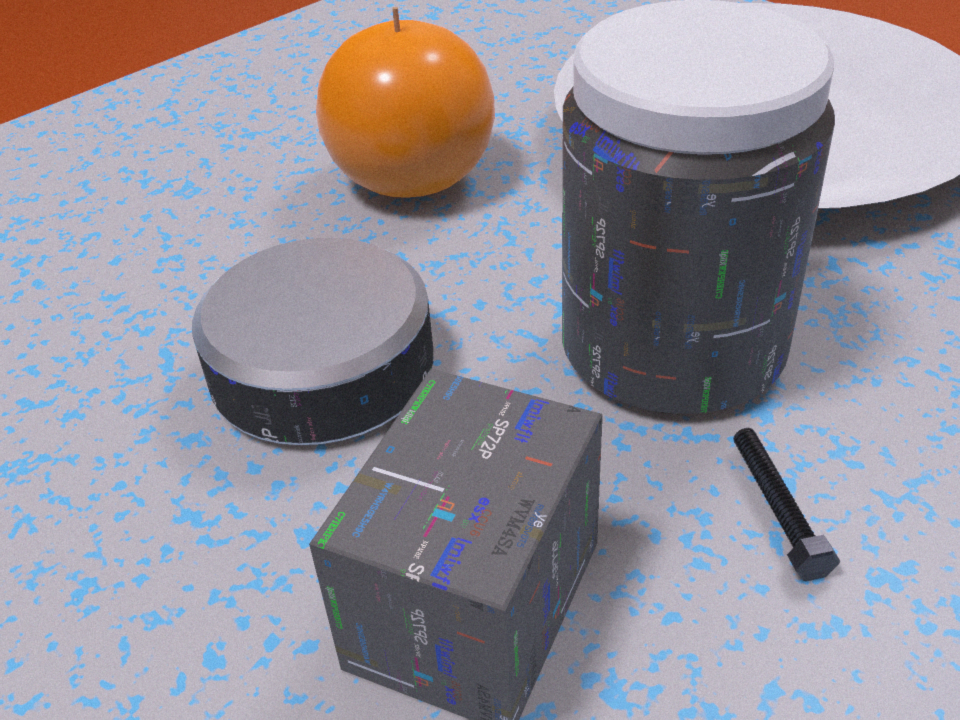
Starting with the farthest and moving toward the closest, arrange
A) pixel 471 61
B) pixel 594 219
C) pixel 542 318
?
1. pixel 471 61
2. pixel 542 318
3. pixel 594 219

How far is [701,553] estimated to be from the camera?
320mm

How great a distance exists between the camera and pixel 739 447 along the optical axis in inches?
13.56

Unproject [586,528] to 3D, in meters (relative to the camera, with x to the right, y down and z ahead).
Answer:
(0.031, 0.050, 0.303)

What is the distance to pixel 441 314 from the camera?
41.5cm

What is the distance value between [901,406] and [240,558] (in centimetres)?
23.3

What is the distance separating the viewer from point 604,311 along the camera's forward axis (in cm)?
34.4

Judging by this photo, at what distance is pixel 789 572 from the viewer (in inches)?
12.33

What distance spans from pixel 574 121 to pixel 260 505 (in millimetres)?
162

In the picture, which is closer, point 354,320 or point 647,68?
point 647,68

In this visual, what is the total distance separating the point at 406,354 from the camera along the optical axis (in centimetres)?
35.6

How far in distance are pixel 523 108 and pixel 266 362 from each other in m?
0.26

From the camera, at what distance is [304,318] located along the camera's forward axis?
1.185 ft

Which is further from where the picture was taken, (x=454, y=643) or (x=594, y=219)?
(x=594, y=219)

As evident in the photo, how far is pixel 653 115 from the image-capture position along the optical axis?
29.1 centimetres

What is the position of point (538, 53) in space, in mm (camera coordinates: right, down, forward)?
(33, -175, 589)

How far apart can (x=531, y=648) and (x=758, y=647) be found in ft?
0.23
